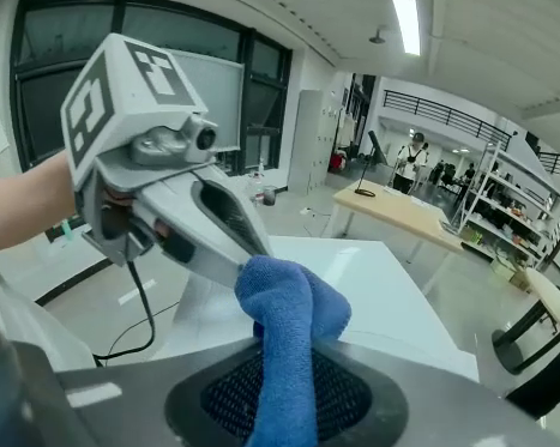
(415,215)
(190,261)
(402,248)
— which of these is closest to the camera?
(190,261)

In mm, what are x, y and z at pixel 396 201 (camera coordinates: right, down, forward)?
(1019, -214, 1417)

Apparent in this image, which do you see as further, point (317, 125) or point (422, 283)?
point (317, 125)

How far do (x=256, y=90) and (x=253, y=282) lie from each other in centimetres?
318.1

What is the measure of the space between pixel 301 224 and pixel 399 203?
1317 mm

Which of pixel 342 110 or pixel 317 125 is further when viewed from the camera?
pixel 342 110

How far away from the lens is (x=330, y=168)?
14.083 ft

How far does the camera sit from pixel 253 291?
9.8cm

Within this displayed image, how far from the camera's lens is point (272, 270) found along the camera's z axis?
3.96 inches

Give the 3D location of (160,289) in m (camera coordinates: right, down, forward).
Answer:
(-1.045, 0.538, 1.344)

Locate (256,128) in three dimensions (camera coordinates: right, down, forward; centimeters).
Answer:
(-40.1, -155.2, 283.3)

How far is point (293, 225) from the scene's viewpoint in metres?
2.419

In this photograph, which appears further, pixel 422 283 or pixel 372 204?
pixel 422 283

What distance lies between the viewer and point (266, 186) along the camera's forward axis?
2.854 meters

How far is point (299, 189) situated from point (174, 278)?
2.571 metres

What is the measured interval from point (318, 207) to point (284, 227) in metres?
0.837

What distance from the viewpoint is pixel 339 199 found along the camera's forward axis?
1.302 m

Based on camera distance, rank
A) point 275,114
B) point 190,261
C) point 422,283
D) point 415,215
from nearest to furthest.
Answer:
point 190,261
point 415,215
point 422,283
point 275,114

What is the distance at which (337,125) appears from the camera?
357.4cm

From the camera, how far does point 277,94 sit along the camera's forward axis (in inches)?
113.58

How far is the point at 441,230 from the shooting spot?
101.0 centimetres

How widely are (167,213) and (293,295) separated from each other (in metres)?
0.084

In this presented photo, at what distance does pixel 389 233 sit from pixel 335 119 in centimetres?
231.4
